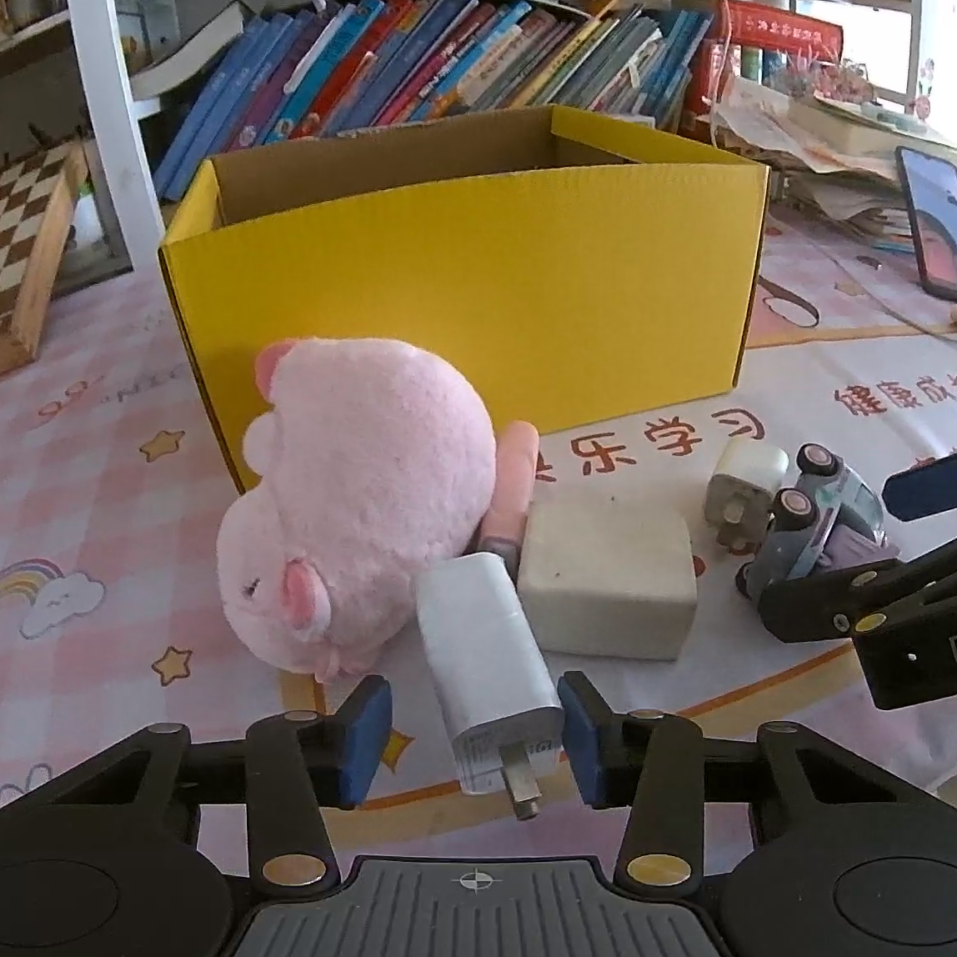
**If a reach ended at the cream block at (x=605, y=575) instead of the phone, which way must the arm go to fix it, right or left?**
right

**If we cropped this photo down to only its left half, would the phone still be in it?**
no

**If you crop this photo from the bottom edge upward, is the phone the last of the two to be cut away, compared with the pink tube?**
yes

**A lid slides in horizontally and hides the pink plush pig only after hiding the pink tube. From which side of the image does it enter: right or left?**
right

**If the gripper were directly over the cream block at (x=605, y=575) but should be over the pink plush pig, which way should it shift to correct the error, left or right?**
left

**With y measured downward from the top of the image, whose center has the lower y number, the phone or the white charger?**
the phone

